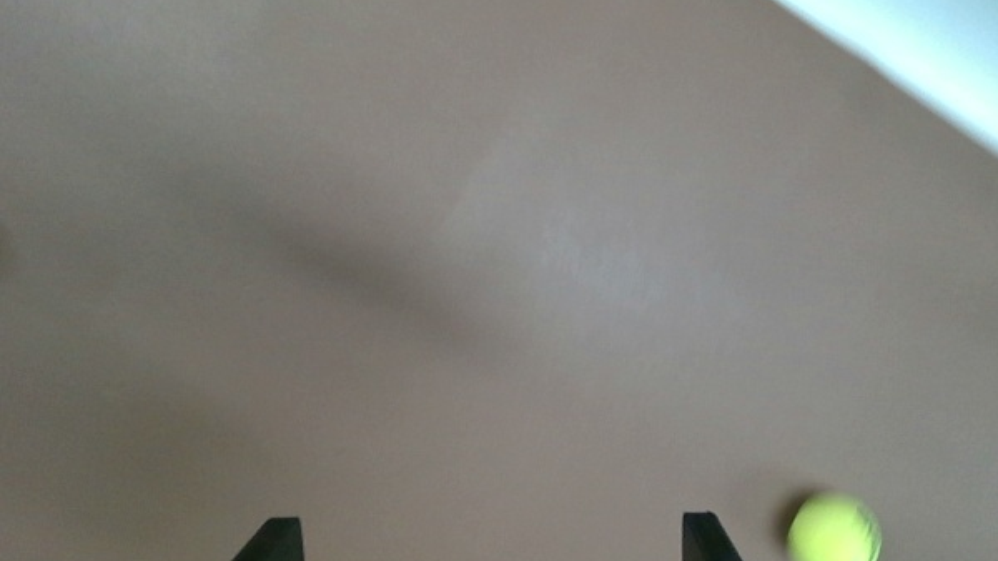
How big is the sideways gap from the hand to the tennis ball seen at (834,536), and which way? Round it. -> right by 0.25 m
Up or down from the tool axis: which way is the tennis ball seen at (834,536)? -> down
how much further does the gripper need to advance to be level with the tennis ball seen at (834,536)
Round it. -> 0.31 m
